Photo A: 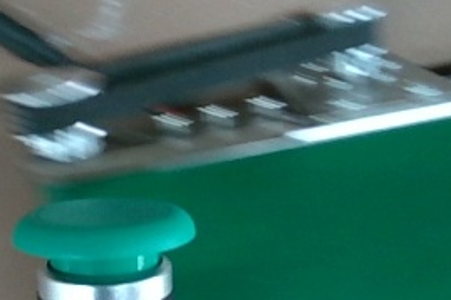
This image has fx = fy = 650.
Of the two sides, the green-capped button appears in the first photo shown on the left.
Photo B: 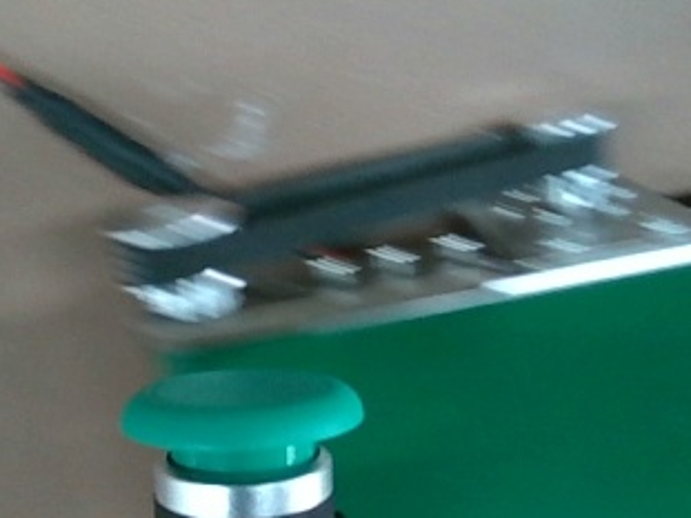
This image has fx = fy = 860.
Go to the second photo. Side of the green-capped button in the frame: left.
